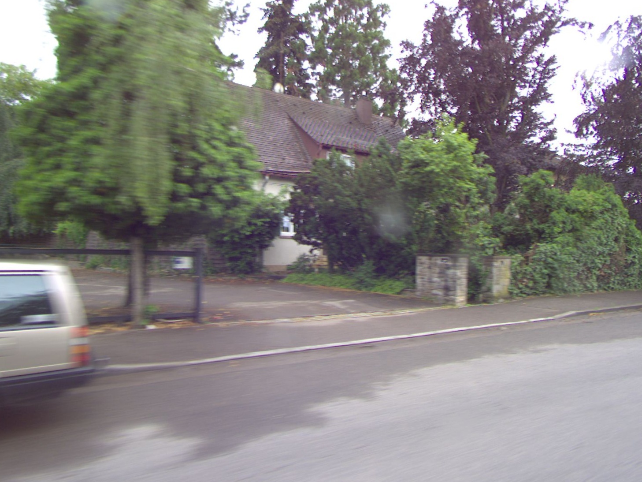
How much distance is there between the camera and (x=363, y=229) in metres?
14.3

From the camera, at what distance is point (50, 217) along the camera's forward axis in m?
7.96

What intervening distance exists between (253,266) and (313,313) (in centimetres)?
874

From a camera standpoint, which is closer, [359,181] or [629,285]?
[359,181]

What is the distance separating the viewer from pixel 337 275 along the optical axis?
51.4 ft

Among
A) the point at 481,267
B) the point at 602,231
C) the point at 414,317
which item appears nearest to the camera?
the point at 414,317

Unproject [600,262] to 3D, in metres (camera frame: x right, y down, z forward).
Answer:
(10.17, 0.75, 16.36)

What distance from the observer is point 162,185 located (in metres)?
6.14

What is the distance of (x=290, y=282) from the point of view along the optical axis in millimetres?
15882

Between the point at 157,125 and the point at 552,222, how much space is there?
13.3m

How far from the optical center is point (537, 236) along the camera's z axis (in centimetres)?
1539

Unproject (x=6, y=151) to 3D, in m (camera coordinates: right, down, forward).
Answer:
(-20.94, -5.75, 27.81)

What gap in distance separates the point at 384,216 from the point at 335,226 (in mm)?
1784

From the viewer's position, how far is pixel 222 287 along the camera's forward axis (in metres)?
13.9

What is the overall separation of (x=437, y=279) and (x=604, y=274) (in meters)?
8.38

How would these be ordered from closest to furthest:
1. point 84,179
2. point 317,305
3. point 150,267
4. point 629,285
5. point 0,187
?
point 84,179, point 150,267, point 317,305, point 629,285, point 0,187

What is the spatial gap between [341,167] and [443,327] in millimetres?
7519

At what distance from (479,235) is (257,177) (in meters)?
8.60

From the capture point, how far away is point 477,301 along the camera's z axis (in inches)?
494

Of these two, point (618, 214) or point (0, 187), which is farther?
point (0, 187)

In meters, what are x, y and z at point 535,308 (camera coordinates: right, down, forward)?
(5.51, 1.66, 11.52)

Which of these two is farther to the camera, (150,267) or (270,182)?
(270,182)

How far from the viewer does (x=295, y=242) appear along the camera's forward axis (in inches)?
788
